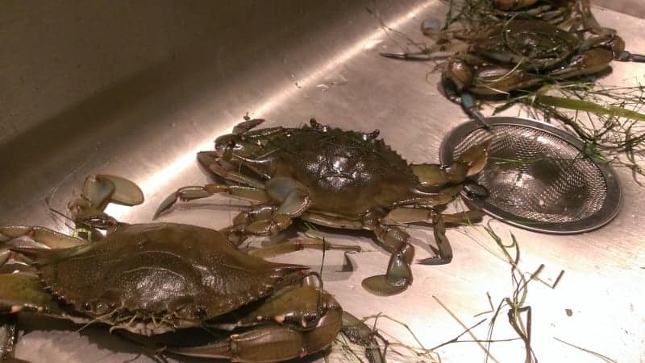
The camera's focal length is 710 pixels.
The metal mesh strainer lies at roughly 47 cm from the camera.
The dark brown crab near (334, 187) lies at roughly 41 cm from the camera.
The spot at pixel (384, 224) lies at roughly 41 cm from the camera.
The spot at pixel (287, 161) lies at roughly 42 cm from the camera.
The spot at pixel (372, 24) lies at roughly 58 cm from the camera.
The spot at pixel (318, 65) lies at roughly 54 cm from the camera.
